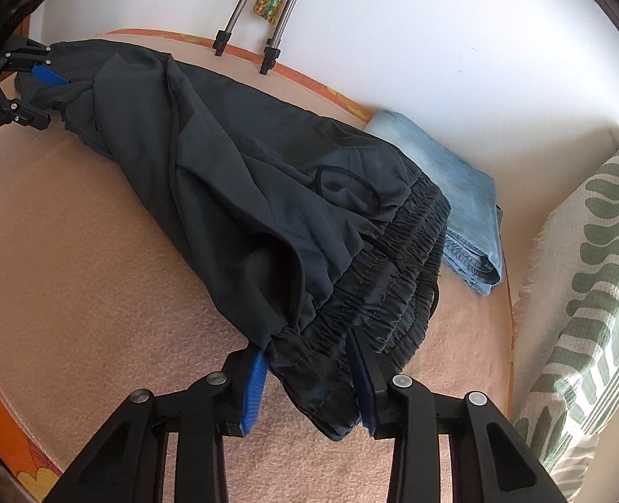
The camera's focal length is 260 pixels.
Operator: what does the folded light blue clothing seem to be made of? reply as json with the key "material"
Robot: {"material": "denim"}
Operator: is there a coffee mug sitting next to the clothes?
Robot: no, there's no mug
Operator: Does the camera see the spot at pixel (412, 368) at a greater distance than the spot at pixel (470, 92)? True or false?
Robot: false
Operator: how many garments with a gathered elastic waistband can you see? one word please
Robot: one
Operator: Check if the jeans at (459, 181) is closer to camera than the spot at pixel (125, 337). True or false?
Robot: false
Operator: Which is nearest the camera out of the spot at pixel (286, 71) and the spot at pixel (192, 299)?
Robot: spot at pixel (192, 299)
Operator: So how far away from us is the spot at pixel (422, 82) in this picture, in centimeters? Just the number.
Robot: 35.9
